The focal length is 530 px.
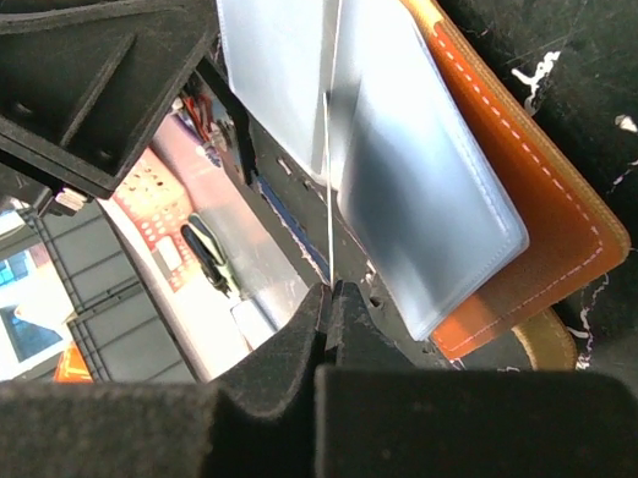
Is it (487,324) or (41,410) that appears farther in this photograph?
(487,324)

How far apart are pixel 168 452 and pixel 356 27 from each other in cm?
11.1

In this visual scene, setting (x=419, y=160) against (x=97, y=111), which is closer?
(x=419, y=160)

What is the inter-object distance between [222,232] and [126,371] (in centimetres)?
181.8

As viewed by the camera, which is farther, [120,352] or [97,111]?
[120,352]

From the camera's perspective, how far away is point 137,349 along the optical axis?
2.26 meters

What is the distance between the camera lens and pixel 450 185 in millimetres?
111

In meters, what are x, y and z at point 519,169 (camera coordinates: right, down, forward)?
(0.039, -0.013, 0.099)

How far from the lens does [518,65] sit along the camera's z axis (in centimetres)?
9.8

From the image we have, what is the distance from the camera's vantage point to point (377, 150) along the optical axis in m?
0.14

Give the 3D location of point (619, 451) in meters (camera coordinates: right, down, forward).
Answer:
(0.017, 0.012, 0.030)

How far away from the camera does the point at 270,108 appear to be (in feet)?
0.61

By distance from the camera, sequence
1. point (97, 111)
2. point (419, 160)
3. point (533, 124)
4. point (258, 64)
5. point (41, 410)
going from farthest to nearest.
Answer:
point (97, 111), point (258, 64), point (419, 160), point (533, 124), point (41, 410)

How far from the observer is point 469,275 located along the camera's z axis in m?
0.12

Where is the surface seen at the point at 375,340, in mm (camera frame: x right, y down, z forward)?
(11, 19, 98)

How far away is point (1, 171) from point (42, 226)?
102.94 inches

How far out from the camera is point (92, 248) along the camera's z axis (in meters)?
2.49

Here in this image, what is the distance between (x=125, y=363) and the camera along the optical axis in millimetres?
2232

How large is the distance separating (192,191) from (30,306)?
88.86 inches

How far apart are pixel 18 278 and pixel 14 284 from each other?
3.4 centimetres

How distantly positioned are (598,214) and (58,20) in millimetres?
181

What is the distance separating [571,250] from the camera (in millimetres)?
97

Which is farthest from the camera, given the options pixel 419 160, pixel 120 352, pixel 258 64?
pixel 120 352
